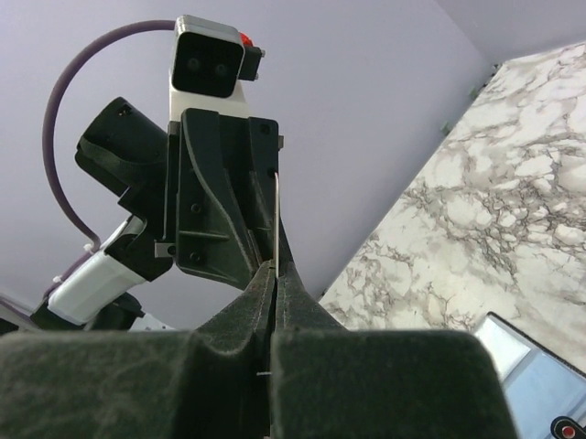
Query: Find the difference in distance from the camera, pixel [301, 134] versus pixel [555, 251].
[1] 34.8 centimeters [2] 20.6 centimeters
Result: 1
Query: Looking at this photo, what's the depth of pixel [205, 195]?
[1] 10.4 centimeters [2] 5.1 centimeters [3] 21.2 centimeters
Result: 3
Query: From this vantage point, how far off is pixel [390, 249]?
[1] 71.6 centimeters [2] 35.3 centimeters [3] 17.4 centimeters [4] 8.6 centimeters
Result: 1
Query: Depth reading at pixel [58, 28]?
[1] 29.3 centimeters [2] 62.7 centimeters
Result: 2
